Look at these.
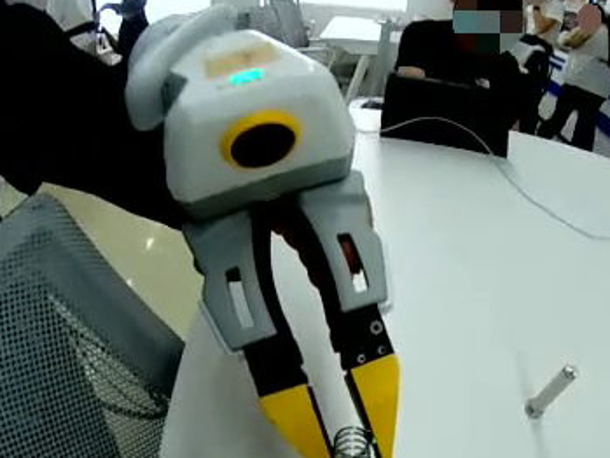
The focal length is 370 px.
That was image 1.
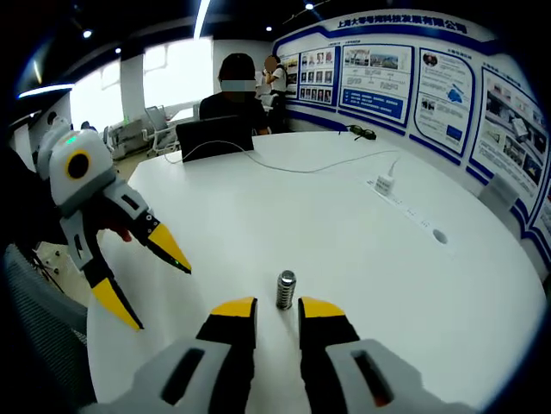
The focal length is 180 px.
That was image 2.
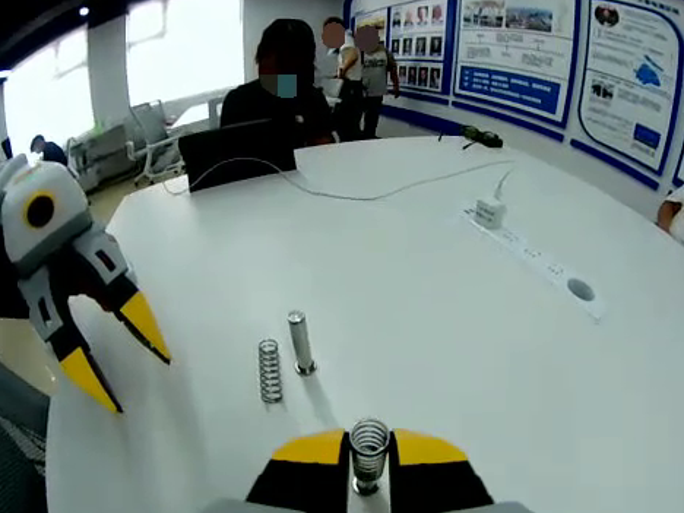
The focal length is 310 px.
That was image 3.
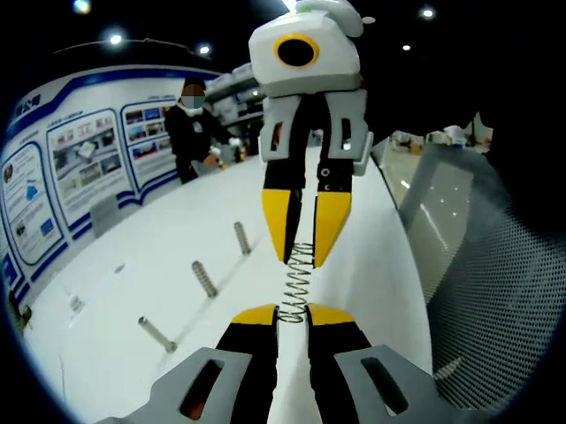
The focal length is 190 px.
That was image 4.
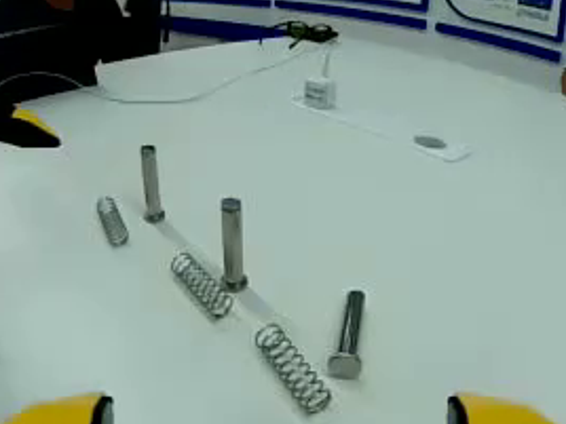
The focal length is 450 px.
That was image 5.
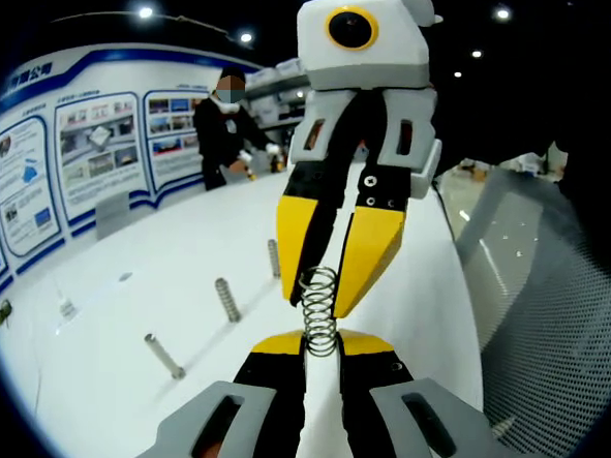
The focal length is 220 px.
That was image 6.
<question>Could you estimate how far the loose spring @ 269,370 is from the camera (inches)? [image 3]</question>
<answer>8.5 inches</answer>
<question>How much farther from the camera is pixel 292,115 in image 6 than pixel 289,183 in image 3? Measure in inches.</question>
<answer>72.5 inches</answer>
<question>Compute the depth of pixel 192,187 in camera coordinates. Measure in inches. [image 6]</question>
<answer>90.6 inches</answer>
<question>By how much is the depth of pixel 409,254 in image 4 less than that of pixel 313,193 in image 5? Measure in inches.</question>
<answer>5.8 inches</answer>
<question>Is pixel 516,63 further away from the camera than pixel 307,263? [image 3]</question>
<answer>yep</answer>
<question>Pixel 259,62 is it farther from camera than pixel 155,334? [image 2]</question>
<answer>yep</answer>
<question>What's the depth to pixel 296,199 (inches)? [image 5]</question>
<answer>14.5 inches</answer>
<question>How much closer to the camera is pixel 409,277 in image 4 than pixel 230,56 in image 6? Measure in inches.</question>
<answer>83.2 inches</answer>
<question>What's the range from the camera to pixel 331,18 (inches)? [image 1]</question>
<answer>159.0 inches</answer>
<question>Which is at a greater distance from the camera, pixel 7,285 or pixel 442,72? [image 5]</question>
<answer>pixel 442,72</answer>
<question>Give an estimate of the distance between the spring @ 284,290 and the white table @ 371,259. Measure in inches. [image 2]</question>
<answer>5.7 inches</answer>
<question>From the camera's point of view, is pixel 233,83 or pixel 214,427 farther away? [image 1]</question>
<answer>pixel 214,427</answer>
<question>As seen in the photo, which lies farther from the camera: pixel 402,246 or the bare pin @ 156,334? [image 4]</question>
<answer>pixel 402,246</answer>
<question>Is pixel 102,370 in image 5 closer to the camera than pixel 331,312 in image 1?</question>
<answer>nope</answer>
